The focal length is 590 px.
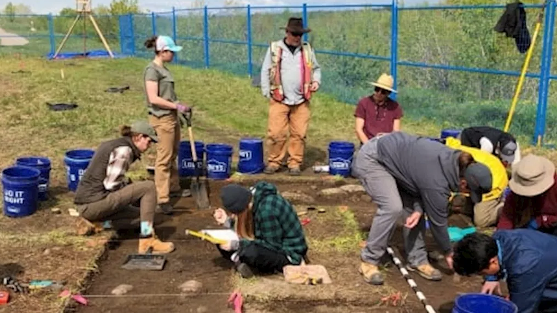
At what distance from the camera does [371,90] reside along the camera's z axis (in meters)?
13.6

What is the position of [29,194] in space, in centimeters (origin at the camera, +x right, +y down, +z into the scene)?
(-249, 38, 599)

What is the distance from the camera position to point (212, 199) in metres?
6.86

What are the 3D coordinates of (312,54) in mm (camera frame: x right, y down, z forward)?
(442, -1322, 7627)

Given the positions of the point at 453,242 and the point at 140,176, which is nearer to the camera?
the point at 453,242

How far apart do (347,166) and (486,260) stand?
4473 mm

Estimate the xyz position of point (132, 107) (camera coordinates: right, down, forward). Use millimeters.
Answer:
(-3252, -1098, 13287)

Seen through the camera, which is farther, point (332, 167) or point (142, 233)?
point (332, 167)

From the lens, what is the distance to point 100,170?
5.35 m

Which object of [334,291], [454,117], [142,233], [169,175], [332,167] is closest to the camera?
[334,291]

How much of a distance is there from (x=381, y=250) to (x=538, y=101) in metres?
5.54

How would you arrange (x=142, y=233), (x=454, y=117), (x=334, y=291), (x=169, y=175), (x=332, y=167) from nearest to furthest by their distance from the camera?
(x=334, y=291)
(x=142, y=233)
(x=169, y=175)
(x=332, y=167)
(x=454, y=117)

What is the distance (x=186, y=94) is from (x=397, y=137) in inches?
457

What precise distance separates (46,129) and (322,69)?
24.7ft

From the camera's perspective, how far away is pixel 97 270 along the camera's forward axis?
4.87 meters

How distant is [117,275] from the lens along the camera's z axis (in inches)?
191

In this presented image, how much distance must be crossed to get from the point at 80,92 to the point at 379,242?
11984 millimetres

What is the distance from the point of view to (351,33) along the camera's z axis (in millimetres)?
14820

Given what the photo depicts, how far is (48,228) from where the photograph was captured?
5.79 meters

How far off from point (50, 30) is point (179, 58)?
23.0ft

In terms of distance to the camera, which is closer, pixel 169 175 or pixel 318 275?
pixel 318 275

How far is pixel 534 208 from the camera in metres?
4.62

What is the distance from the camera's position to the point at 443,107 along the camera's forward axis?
11680 millimetres
